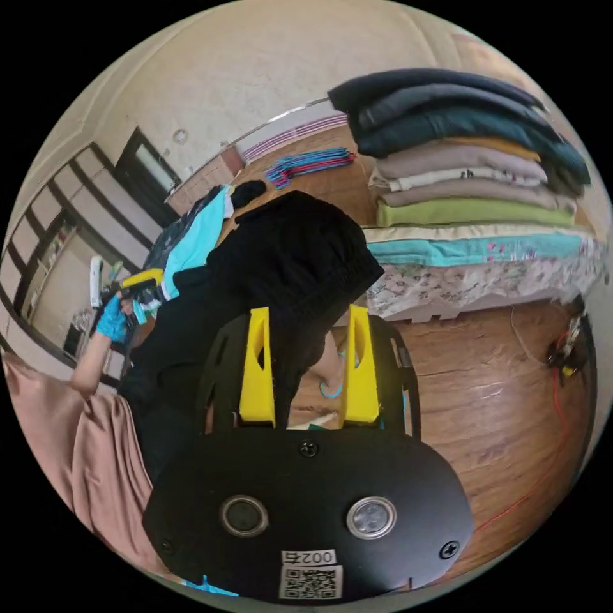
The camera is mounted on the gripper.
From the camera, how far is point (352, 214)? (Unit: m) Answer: Somewhere near 0.420 m.
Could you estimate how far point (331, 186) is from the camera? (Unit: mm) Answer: Maybe 546 mm.
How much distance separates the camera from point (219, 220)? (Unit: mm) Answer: Its depth is about 729 mm.
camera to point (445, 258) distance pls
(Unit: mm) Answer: Close to 335 mm.
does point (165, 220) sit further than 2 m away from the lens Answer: yes
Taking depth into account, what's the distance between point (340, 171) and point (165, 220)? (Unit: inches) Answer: I get 162.0 in.
